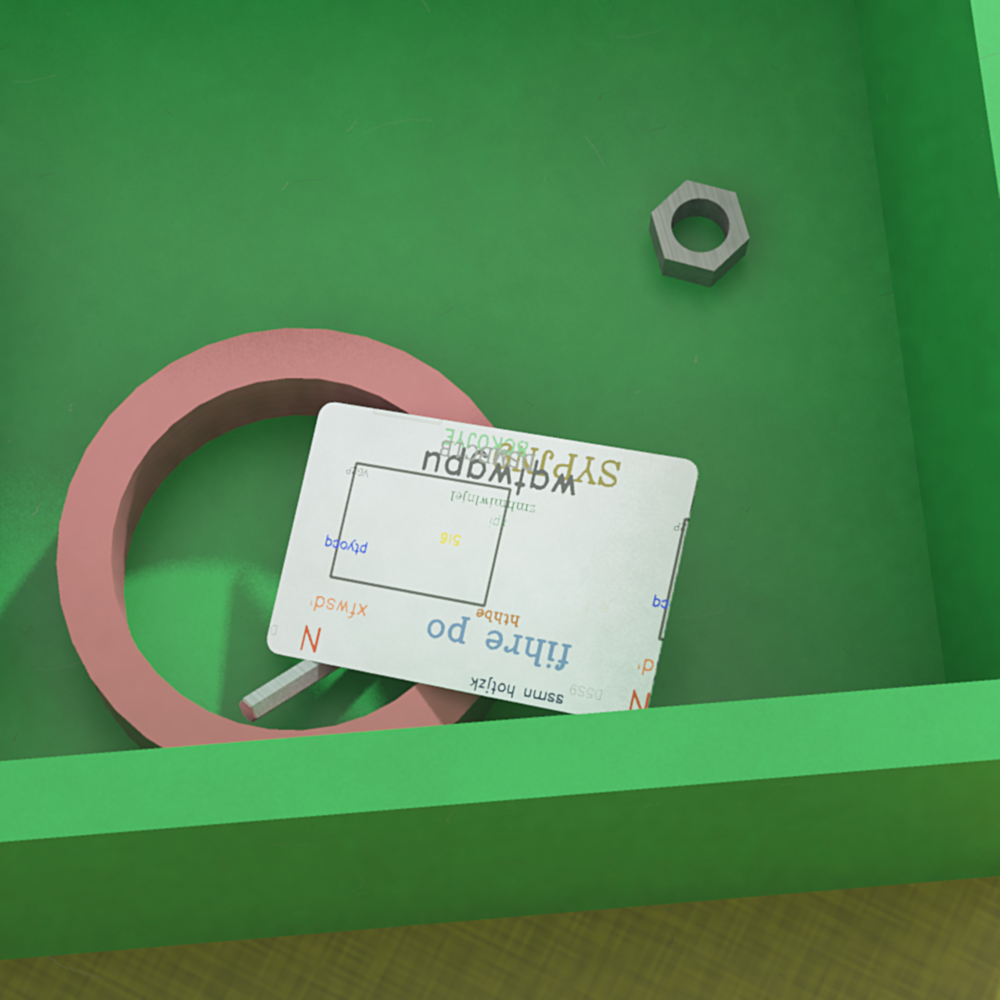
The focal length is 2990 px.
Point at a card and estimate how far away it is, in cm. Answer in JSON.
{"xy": [484, 559], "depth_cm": 60.9}
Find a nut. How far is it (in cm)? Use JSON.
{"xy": [706, 207], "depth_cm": 66.2}
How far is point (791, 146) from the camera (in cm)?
67.3
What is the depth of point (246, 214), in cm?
66.6
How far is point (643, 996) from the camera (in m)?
0.62
